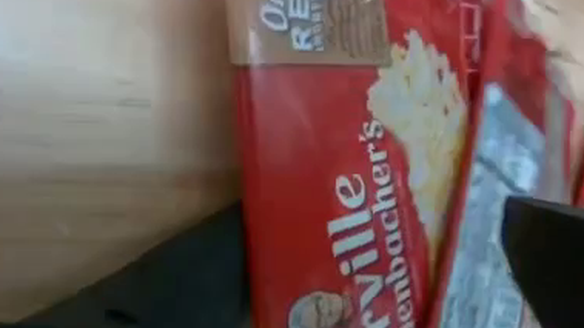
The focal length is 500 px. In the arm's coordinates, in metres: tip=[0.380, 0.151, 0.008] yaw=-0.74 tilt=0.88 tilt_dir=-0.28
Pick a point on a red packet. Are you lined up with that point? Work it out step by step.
Red packet: pixel (338, 162)
Where the gripper would land, going straight down: (373, 223)
Offset right in the image ~ -0.017 m
Offset up in the image ~ 0.014 m
Image right, in the arm's axes = (cos(yaw), sin(yaw)) = (cos(-0.74), sin(-0.74)) = (0.738, -0.674)
Image up, in the arm's axes = (-sin(yaw), cos(yaw)) = (0.674, 0.738)
Move = offset right * image right + offset up * image up = -0.017 * (0.738, -0.674) + 0.014 * (0.674, 0.738) = (-0.003, 0.022) m
Goal = tip + move = (0.380, 0.151) + (-0.003, 0.022) = (0.377, 0.173) m
Length of the move = sqrt((-0.003)**2 + 0.022**2) = 0.022 m
Lined up (within 0.02 m)? 0.022 >= 0.02, so no
